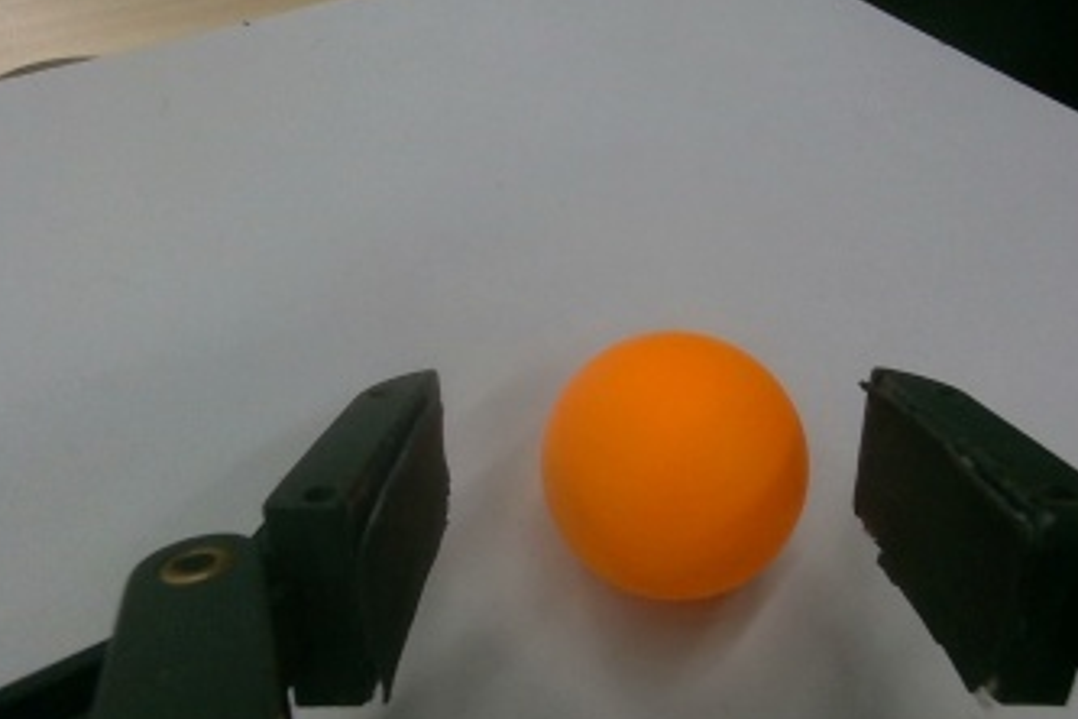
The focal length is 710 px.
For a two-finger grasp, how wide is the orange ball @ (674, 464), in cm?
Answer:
4 centimeters.
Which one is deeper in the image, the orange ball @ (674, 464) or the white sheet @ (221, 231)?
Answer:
The white sheet.
